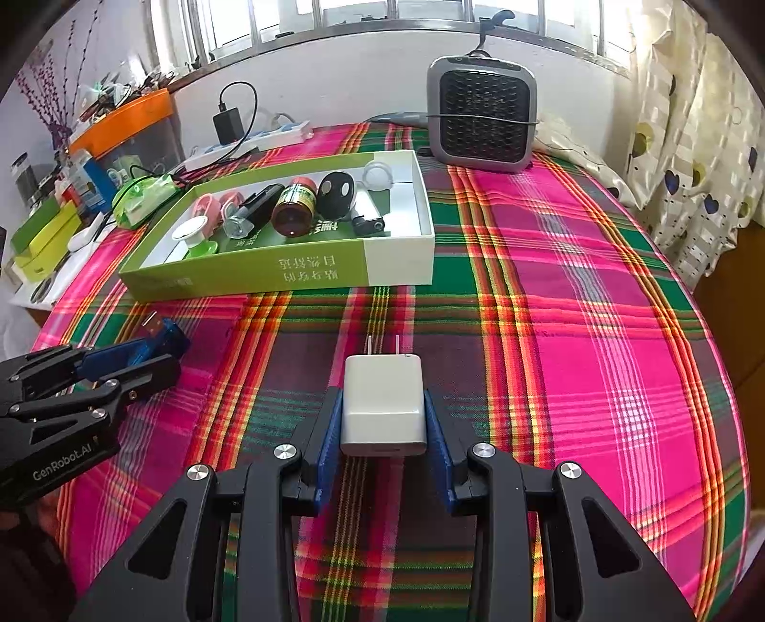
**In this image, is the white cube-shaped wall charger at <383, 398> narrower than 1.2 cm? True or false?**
False

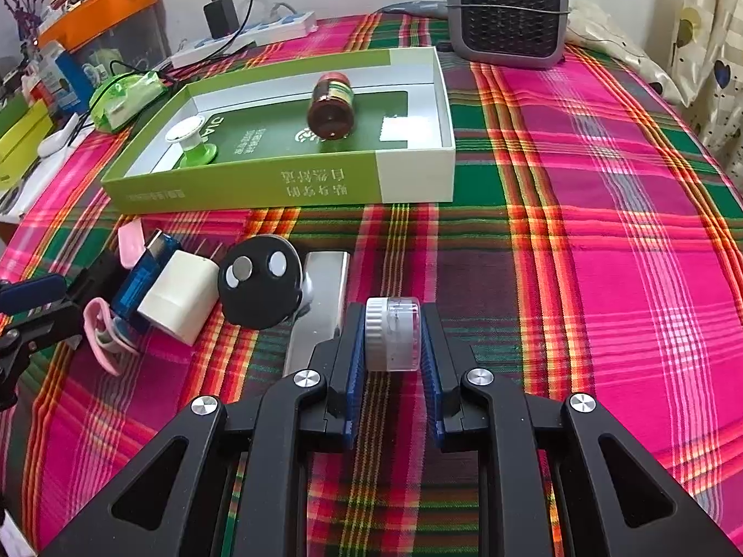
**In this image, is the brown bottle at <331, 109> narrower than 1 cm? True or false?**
False

